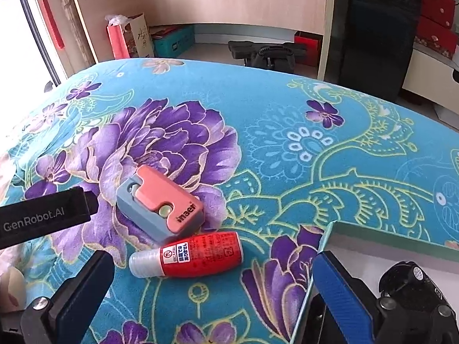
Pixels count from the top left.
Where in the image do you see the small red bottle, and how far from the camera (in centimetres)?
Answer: (190, 255), 14.5 cm
